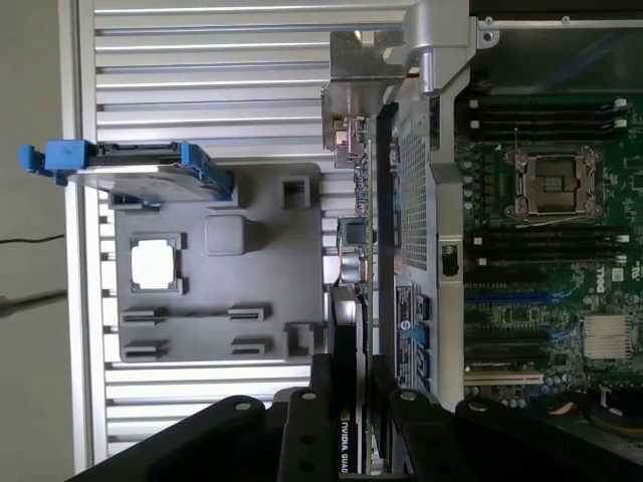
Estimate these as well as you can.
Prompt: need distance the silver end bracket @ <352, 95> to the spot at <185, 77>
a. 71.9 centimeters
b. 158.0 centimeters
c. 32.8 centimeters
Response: c. 32.8 centimeters

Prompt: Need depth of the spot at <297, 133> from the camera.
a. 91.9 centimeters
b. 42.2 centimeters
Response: b. 42.2 centimeters

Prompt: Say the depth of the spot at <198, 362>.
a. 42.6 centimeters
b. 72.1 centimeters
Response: a. 42.6 centimeters

